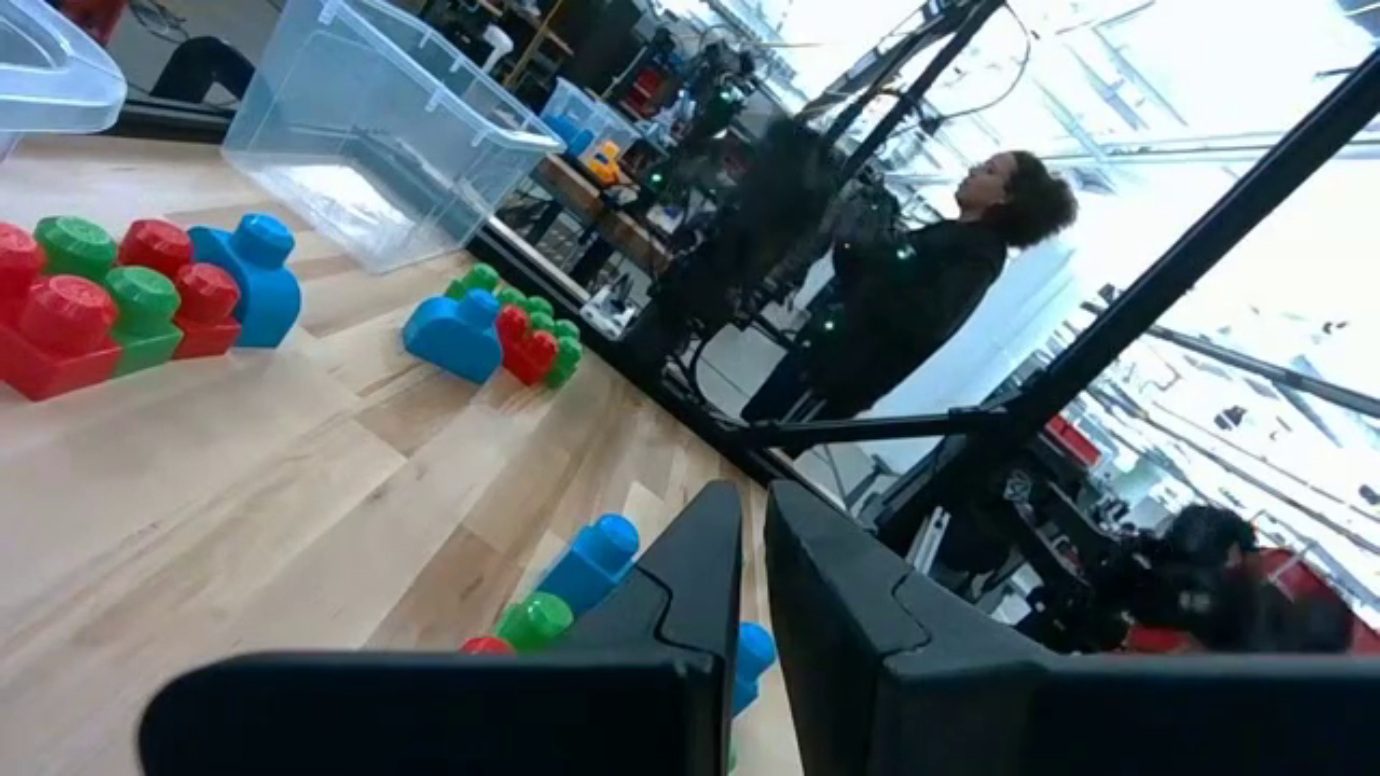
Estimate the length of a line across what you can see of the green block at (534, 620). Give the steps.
Real size ≈ 2.8 cm
Opposite edges: (509, 643), (560, 599)
Apparent size = √((560 − 509)² + (643 − 599)²) = 67 px
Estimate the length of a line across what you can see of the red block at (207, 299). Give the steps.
Real size ≈ 4.4 cm
Opposite edges: (207, 264), (207, 354)
Apparent size = 354 − 264 = 90 px
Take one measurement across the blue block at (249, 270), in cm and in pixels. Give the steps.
Real size ≈ 6.3 cm
Opposite edges: (239, 227), (268, 346)
Apparent size = √((268 − 239)² + (346 − 227)²) = 122 px
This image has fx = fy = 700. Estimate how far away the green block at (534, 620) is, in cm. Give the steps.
Depth = focal length × real size / apparent size = 700 × 2.8 / 67 = 29.3 cm
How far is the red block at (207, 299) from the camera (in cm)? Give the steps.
Depth = focal length × real size / apparent size = 700 × 4.4 / 90 = 34.2 cm
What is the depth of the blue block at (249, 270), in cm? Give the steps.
Depth = focal length × real size / apparent size = 700 × 6.3 / 122 = 36.1 cm
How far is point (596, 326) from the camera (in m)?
0.76
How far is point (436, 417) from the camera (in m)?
0.44
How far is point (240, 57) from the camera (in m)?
0.56
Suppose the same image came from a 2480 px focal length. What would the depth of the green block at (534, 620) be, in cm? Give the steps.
Depth = focal length × real size / apparent size = 2480 × 2.8 / 67 = 103.6 cm
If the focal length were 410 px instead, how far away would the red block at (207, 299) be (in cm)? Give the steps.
Depth = focal length × real size / apparent size = 410 × 4.4 / 90 = 20.0 cm
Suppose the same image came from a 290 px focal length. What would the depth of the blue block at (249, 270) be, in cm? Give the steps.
Depth = focal length × real size / apparent size = 290 × 6.3 / 122 = 15.0 cm
